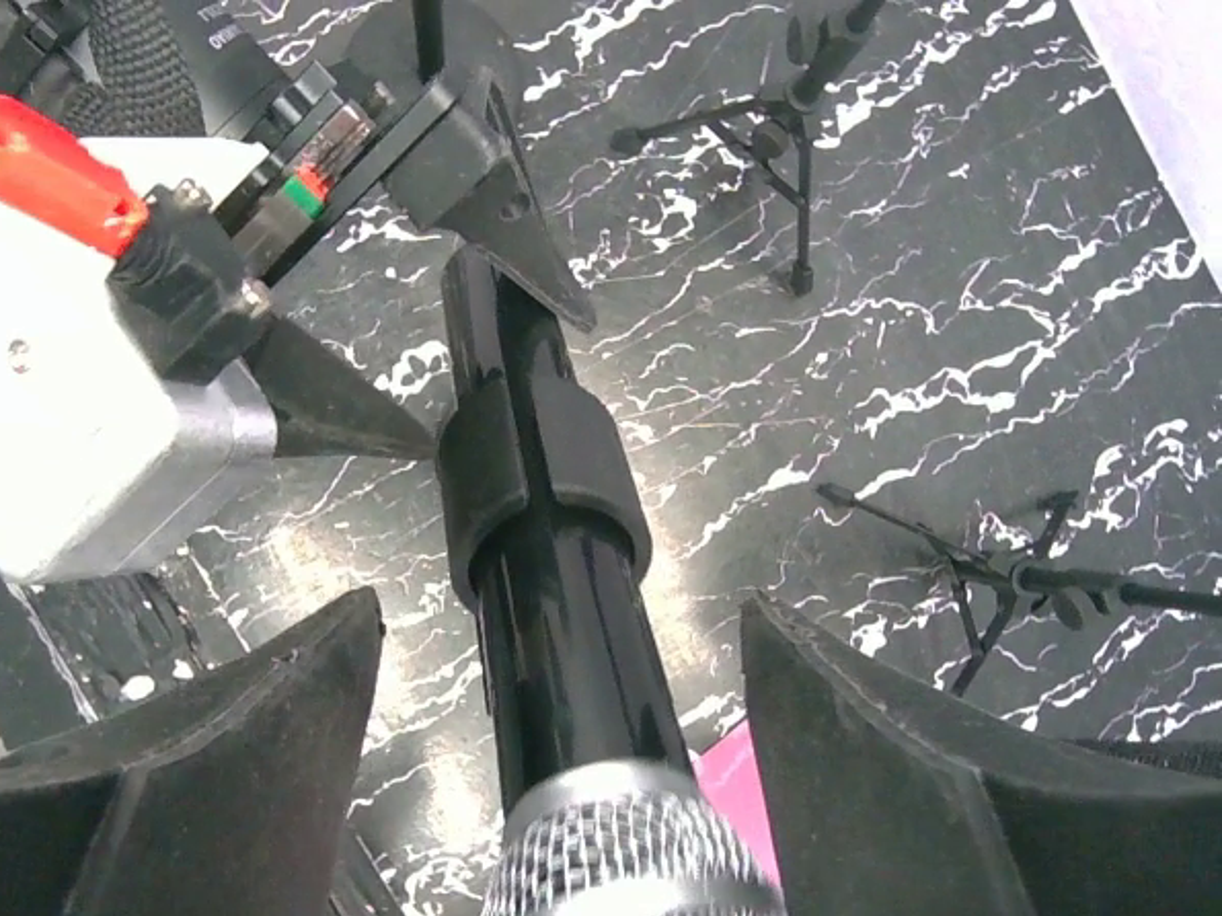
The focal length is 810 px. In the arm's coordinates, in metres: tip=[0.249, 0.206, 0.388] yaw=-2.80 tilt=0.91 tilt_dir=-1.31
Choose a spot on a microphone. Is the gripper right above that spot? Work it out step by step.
Microphone: at (549, 481)
Spot straight below the gripper: (510, 556)
Gap right in the image ~ 0.001 m
Gap up in the image ~ 0.025 m
Image right, in the arm's axes = (cos(yaw), sin(yaw)) = (cos(-2.80), sin(-2.80)) = (-0.942, -0.335)
Image up, in the arm's axes = (-sin(yaw), cos(yaw)) = (0.335, -0.942)
Move = gap right * image right + gap up * image up = 0.001 * (-0.942, -0.335) + 0.025 * (0.335, -0.942) = (0.007, -0.024) m
Goal = tip + move = (0.249, 0.206) + (0.007, -0.024) = (0.256, 0.182) m
Length of the move = sqrt(0.007**2 + (-0.024)**2) = 0.025 m
Lined up (within 0.02 m)? 0.025 >= 0.02, so no
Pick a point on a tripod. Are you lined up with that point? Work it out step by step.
Tripod: at (1083, 596)
Spot straight below the gripper: (510, 556)
Gap right in the image ~ 0.274 m
Gap up in the image ~ -0.017 m
Image right, in the arm's axes = (cos(yaw), sin(yaw)) = (cos(-2.80), sin(-2.80)) = (-0.942, -0.335)
Image up, in the arm's axes = (-sin(yaw), cos(yaw)) = (0.335, -0.942)
Move = gap right * image right + gap up * image up = 0.274 * (-0.942, -0.335) + (-0.017) * (0.335, -0.942) = (-0.264, -0.076) m
Goal = tip + move = (0.249, 0.206) + (-0.264, -0.076) = (-0.015, 0.130) m
Length of the move = sqrt((-0.264)**2 + (-0.076)**2) = 0.275 m
Lined up (within 0.02 m)? 0.275 >= 0.02, so no
